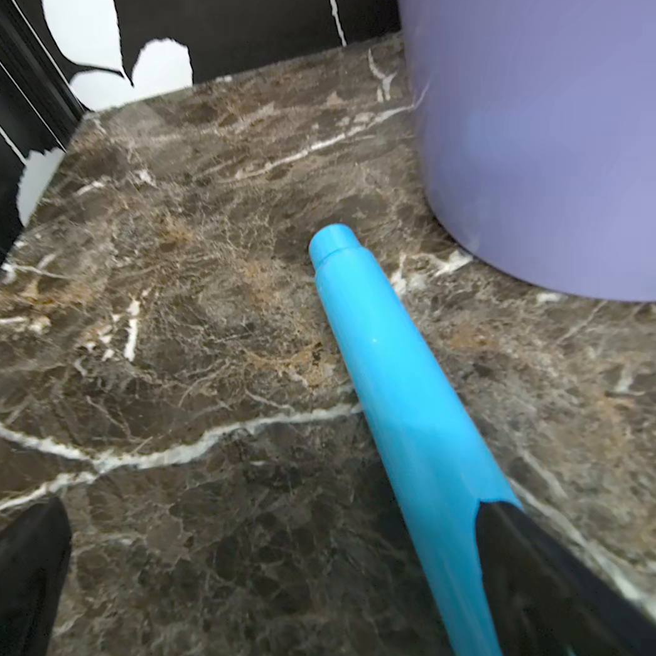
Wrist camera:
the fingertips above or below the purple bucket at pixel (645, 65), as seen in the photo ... below
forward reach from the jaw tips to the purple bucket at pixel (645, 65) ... 58 millimeters
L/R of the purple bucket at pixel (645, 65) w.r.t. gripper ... right
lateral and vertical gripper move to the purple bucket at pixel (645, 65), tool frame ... right 97 millimeters and up 85 millimeters
